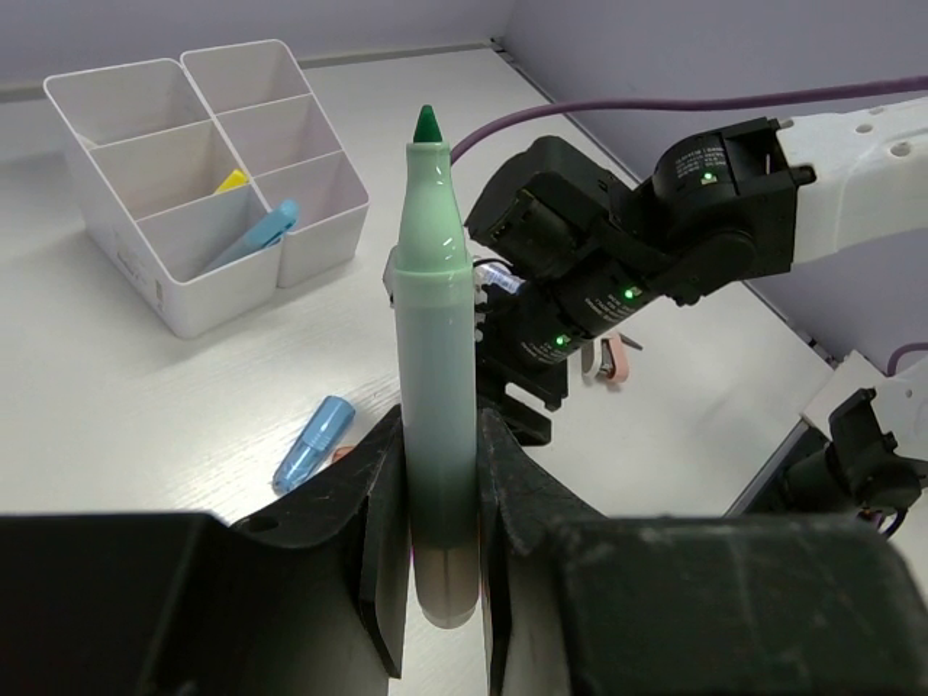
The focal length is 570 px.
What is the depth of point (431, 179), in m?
0.096
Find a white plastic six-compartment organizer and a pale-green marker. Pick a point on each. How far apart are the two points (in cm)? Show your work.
White plastic six-compartment organizer: pixel (147, 115), depth ~ 43.8 cm
Pale-green marker: pixel (432, 267), depth ~ 9.5 cm
Offset in the image plane ~ 29.9 cm
Depth offset = 43.8 - 9.5 = 34.3 cm
Straight-line distance = sqrt(offset in the image plane**2 + depth offset**2) = sqrt(29.9**2 + 34.3**2) = 45.5 cm
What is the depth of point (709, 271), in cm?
29.7
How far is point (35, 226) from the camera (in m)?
0.457
